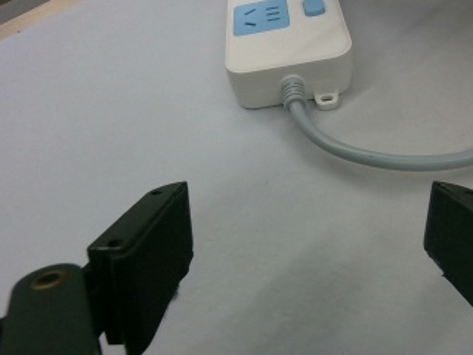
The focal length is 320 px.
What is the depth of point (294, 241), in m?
0.142
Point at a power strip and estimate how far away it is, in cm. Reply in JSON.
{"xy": [288, 40], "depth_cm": 17.7}
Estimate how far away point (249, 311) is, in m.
0.128
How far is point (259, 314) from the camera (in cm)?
12.7
